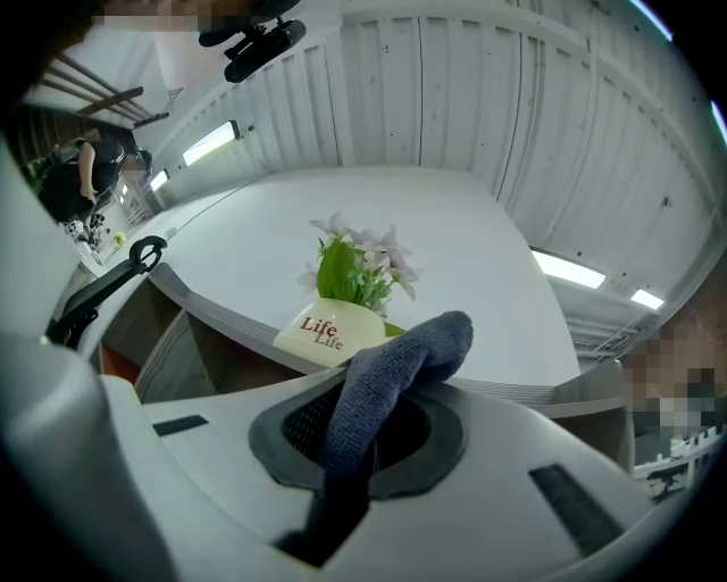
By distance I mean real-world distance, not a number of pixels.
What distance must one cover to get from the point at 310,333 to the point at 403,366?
0.374 ft

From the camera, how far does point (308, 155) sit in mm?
1361

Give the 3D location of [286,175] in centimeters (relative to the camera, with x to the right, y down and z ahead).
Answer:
(-70.7, -100.5, 132.4)

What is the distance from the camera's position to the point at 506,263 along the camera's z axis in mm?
377

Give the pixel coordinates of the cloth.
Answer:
(387, 375)

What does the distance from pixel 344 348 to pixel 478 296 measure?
1.002 ft

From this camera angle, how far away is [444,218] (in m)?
0.542

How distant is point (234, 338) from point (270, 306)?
0.680ft

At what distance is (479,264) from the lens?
380 mm

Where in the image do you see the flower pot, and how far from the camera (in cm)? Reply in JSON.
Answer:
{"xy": [329, 330], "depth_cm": 16.0}

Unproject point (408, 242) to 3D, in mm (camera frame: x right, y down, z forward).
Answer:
(119, -120, 454)

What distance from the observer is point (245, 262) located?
46.0 centimetres

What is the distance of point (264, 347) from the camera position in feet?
0.442

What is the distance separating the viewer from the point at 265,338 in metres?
0.276

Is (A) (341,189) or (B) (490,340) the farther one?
(A) (341,189)

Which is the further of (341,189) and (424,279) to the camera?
(341,189)

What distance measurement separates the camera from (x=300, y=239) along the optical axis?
513 millimetres

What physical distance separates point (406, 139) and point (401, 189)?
78.6 cm

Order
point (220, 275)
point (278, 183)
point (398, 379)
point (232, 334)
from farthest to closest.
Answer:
point (278, 183), point (220, 275), point (232, 334), point (398, 379)
